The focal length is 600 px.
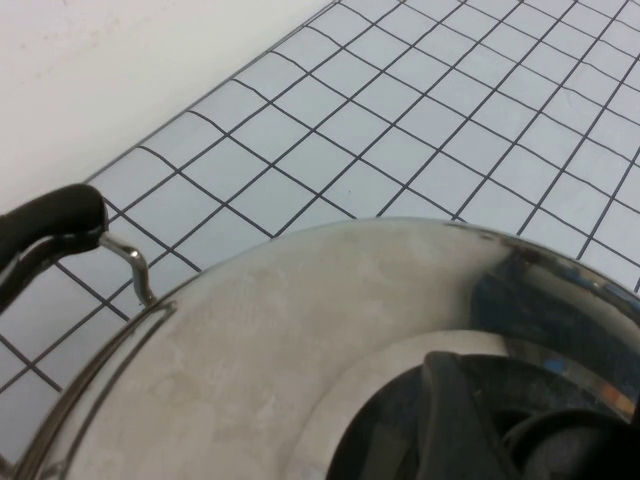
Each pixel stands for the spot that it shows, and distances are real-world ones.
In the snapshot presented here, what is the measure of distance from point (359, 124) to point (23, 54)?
22.7 centimetres

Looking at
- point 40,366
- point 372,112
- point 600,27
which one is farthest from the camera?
point 600,27

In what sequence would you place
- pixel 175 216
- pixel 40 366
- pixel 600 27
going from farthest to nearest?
1. pixel 600 27
2. pixel 175 216
3. pixel 40 366

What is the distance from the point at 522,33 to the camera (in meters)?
0.546

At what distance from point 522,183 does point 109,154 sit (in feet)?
0.922

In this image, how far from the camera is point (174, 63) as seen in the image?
0.404 m

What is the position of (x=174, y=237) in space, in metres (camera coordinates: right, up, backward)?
(-0.085, 0.007, -0.362)

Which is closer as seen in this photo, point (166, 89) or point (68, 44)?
point (68, 44)

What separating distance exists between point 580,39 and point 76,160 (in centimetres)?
44.7

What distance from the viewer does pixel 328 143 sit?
0.429 meters

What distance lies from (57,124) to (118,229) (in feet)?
0.224

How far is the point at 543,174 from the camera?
0.433 m

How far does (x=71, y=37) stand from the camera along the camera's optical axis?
325 millimetres

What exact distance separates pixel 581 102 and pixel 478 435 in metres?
0.474

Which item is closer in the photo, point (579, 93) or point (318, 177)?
point (318, 177)

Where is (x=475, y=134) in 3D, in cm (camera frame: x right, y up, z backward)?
(11.9, 8.5, -45.2)

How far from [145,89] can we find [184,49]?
0.128 feet

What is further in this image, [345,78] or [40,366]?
[345,78]

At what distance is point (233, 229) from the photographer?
0.371 metres

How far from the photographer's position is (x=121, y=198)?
376 millimetres

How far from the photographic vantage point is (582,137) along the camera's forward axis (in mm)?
464

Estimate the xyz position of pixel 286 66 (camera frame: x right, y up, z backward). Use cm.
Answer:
(-2.3, 14.3, -47.4)

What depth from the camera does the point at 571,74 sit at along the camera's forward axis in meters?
0.515
